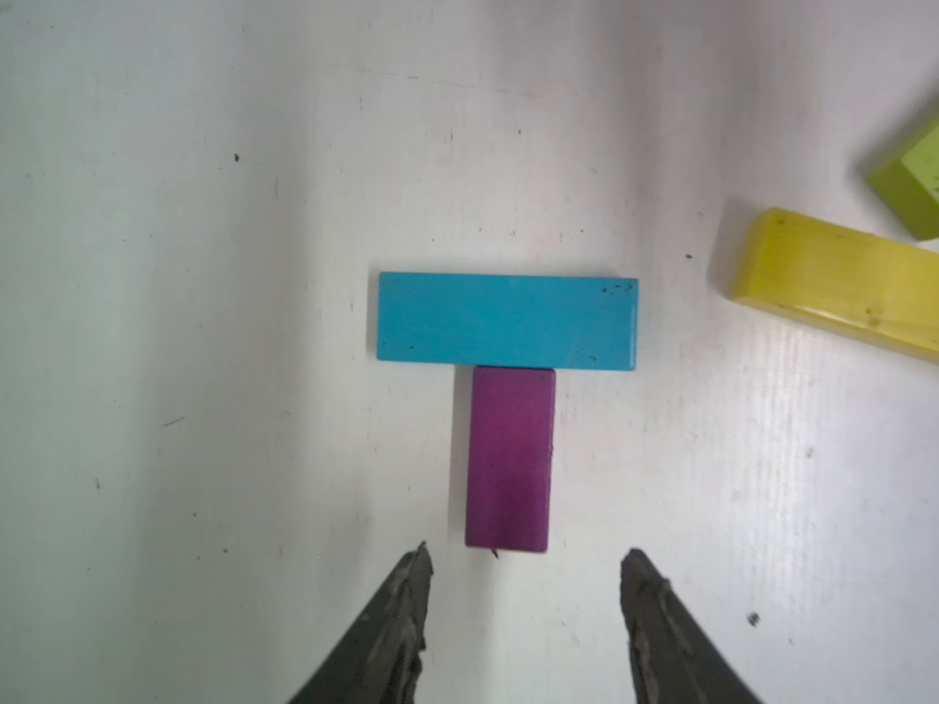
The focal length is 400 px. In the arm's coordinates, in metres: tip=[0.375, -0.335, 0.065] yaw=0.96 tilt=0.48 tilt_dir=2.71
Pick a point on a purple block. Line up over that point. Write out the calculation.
Purple block: at (515, 394)
Spot straight below the gripper: (537, 503)
Error right in the image: about -0.007 m
Error up in the image: about 0.035 m
Image right, in the arm's axes = (cos(yaw), sin(yaw)) = (cos(0.96), sin(0.96)) = (0.574, 0.819)
Image up, in the arm's axes = (-sin(yaw), cos(yaw)) = (-0.819, 0.574)
Move = error right * image right + error up * image up = -0.007 * (0.574, 0.819) + 0.035 * (-0.819, 0.574) = (-0.033, 0.014) m
New position = tip + move = (0.375, -0.335) + (-0.033, 0.014) = (0.342, -0.321) m
Length of the move = sqrt((-0.033)^2 + 0.014^2) = 0.036 m
Lined up to begin with (within 0.02 m)? 0.036 >= 0.02, so no
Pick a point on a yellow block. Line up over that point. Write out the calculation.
Yellow block: at (934, 306)
Spot straight below the gripper: (537, 503)
Error right in the image: about 0.126 m
Error up in the image: about 0.062 m
Image right, in the arm's axes = (cos(yaw), sin(yaw)) = (cos(0.96), sin(0.96)) = (0.574, 0.819)
Image up, in the arm's axes = (-sin(yaw), cos(yaw)) = (-0.819, 0.574)
Move = error right * image right + error up * image up = 0.126 * (0.574, 0.819) + 0.062 * (-0.819, 0.574) = (0.022, 0.139) m
New position = tip + move = (0.375, -0.335) + (0.022, 0.139) = (0.397, -0.196) m
Length of the move = sqrt(0.022^2 + 0.139^2) = 0.141 m
Lined up to begin with (within 0.02 m)? 0.141 >= 0.02, so no
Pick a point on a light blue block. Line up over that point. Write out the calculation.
Light blue block: at (452, 318)
Spot straight below the gripper: (537, 503)
Error right in the image: about -0.028 m
Error up in the image: about 0.060 m
Image right, in the arm's axes = (cos(yaw), sin(yaw)) = (cos(0.96), sin(0.96)) = (0.574, 0.819)
Image up, in the arm's axes = (-sin(yaw), cos(yaw)) = (-0.819, 0.574)
Move = error right * image right + error up * image up = -0.028 * (0.574, 0.819) + 0.060 * (-0.819, 0.574) = (-0.065, 0.012) m
New position = tip + move = (0.375, -0.335) + (-0.065, 0.012) = (0.310, -0.323) m
Length of the move = sqrt((-0.065)^2 + 0.012^2) = 0.066 m
Lined up to begin with (within 0.02 m)? 0.066 >= 0.02, so no
